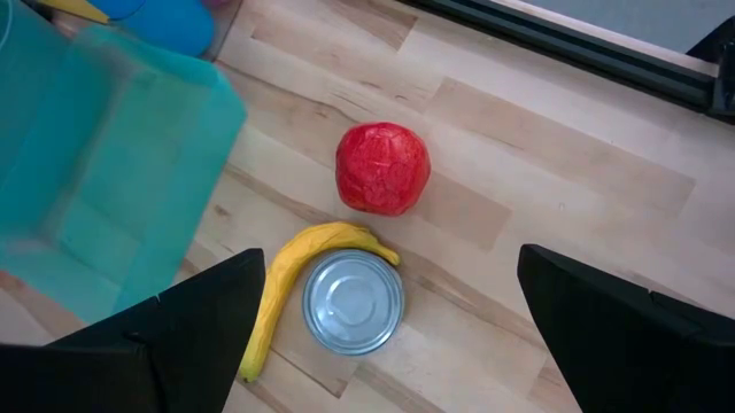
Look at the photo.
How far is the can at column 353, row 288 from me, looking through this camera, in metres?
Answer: 0.313 m
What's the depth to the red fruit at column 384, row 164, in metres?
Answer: 0.276 m
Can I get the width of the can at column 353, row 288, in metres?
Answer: 0.084 m
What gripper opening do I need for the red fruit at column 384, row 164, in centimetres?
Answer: 7.2 cm
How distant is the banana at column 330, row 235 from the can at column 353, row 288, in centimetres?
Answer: 4.9 cm
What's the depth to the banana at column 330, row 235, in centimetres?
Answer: 32.3 cm
